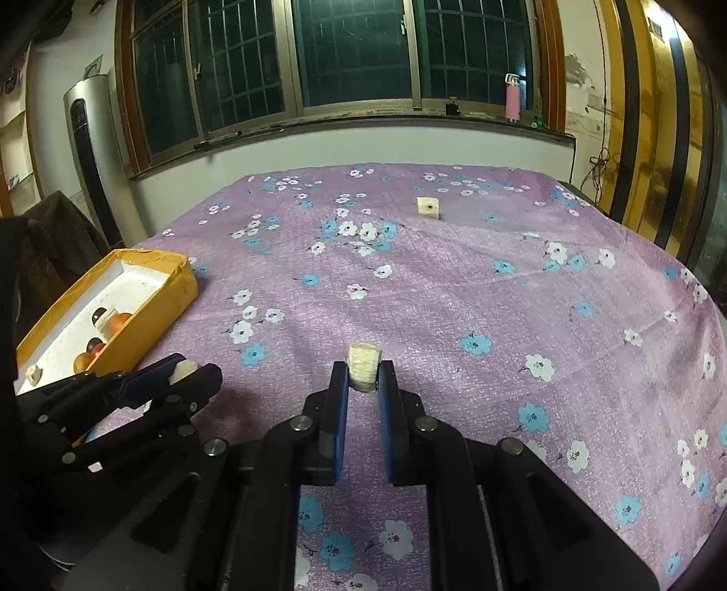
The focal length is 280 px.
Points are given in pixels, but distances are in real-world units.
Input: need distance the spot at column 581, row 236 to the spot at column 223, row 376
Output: Estimated: 0.409 meters.
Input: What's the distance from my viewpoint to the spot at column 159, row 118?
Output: Looks like 1.209 meters.
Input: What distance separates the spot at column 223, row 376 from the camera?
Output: Close to 0.178 meters.
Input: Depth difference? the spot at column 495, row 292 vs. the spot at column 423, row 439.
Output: Looks like 0.151 meters.
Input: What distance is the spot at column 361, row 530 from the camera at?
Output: 0.098 meters from the camera.
